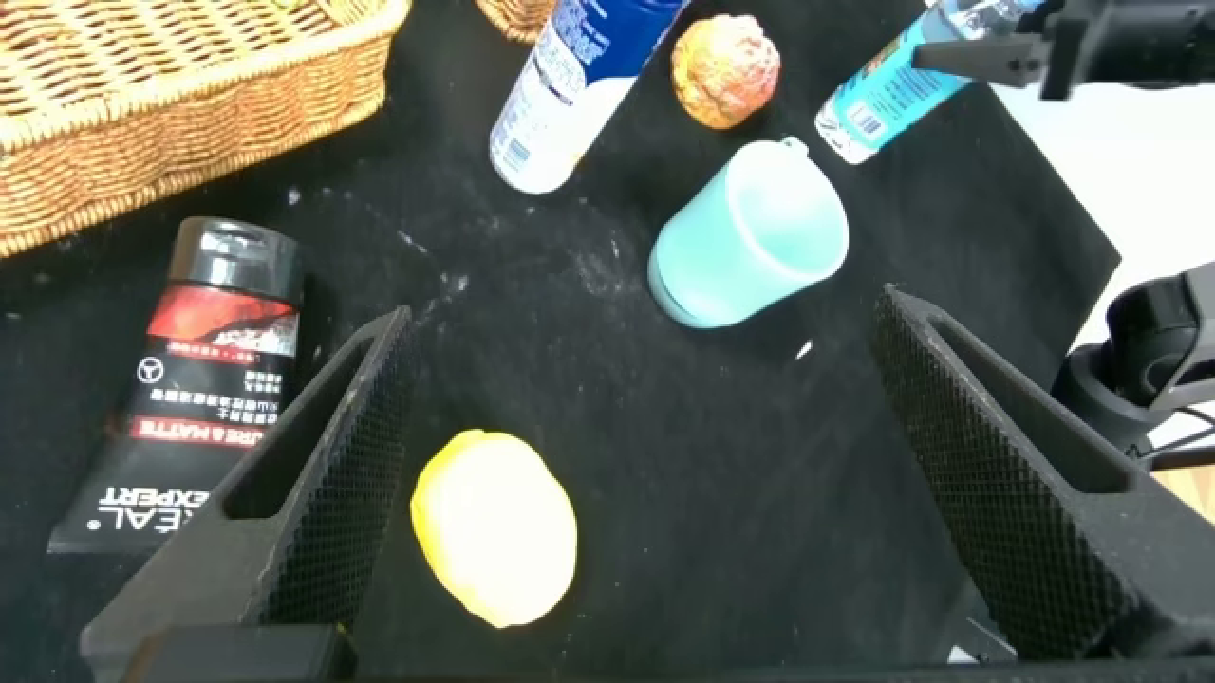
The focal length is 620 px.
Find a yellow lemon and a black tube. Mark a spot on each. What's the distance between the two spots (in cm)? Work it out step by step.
Yellow lemon: at (492, 526), depth ≈ 23.6 cm
Black tube: at (190, 380), depth ≈ 22.4 cm
Offset in the image plane ≈ 12.3 cm
Depth offset = 23.6 - 22.4 = 1.2 cm
Distance = √(offset in the image plane² + depth offset²) = √(12.3² + 1.2²) = 12.4 cm
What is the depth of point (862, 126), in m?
0.486
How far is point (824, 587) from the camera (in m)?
0.355
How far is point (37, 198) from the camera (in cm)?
22.7
